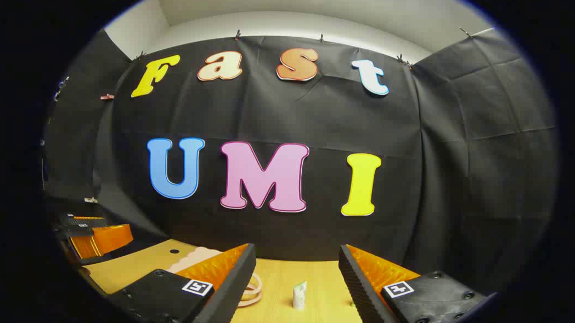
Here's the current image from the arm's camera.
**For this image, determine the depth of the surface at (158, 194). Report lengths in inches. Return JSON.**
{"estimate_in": 27.1}

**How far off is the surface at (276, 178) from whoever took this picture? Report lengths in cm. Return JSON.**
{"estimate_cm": 69.3}

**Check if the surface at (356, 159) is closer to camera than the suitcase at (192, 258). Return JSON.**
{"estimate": false}

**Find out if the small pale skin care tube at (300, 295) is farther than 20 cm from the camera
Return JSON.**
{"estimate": true}

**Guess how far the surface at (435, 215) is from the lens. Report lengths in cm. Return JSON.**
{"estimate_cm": 59.1}

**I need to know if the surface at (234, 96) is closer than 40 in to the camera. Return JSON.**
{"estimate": true}

